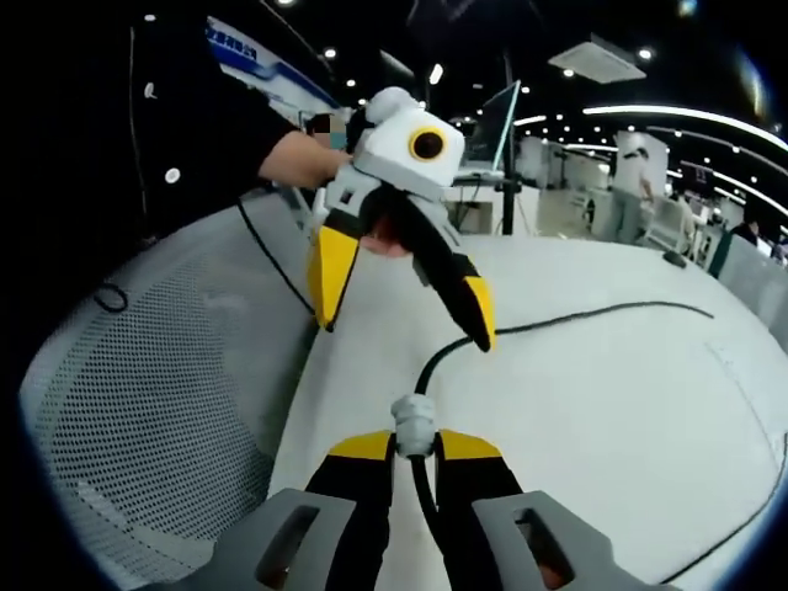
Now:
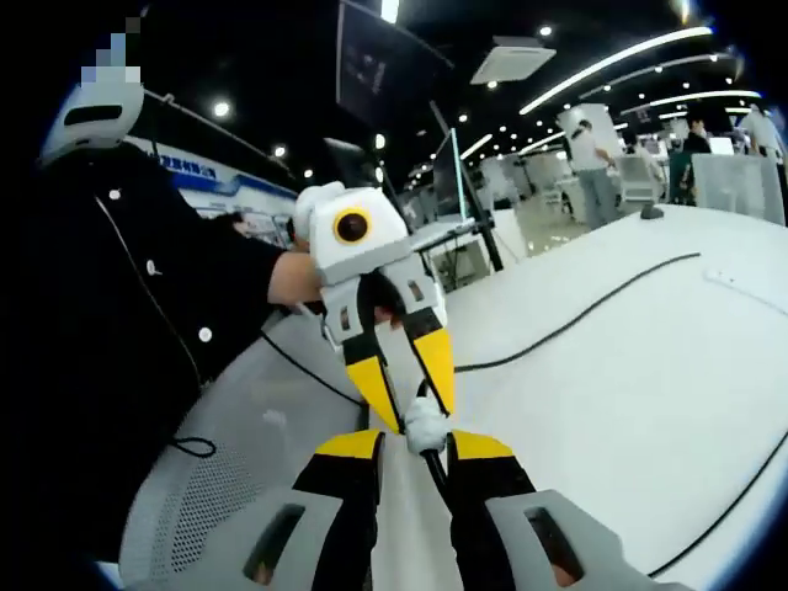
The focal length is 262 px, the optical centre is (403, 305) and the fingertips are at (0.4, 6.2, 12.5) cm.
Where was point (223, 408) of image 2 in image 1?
[163, 270]
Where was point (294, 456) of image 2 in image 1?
[232, 353]
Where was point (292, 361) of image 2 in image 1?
[260, 243]
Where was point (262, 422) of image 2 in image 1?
[207, 304]
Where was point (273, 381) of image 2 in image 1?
[234, 262]
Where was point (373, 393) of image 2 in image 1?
[329, 298]
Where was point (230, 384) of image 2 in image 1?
[181, 246]
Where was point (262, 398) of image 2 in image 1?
[214, 274]
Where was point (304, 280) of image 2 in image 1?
[308, 165]
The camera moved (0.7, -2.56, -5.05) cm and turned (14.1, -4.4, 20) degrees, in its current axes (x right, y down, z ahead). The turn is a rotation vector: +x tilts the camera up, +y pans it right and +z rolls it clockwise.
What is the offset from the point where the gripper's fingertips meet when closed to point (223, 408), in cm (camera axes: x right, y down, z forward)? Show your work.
Same point in image 1: (163, 270)
Lens distortion: too large to triangulate
Depth by eye ≈ 20.5 cm
Right of the camera ≈ -18.3 cm
Down from the camera ≈ 10.5 cm
Offset = (right, down, depth) - fingertips = (-18.3, 10.5, 20.5) - (0.4, 6.2, 12.5) = (-18.7, 4.3, 8.0) cm
Would closing now pinch that exact spot? no
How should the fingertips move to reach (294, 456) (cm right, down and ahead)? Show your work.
Same point in image 1: (232, 353)
Lens distortion: too large to triangulate
Depth by eye ≈ 21.9 cm
Right of the camera ≈ -11.1 cm
Down from the camera ≈ 15.5 cm
Offset = (right, down, depth) - fingertips = (-11.1, 15.5, 21.9) - (0.4, 6.2, 12.5) = (-11.5, 9.3, 9.4) cm
Would closing now pinch that exact spot? no
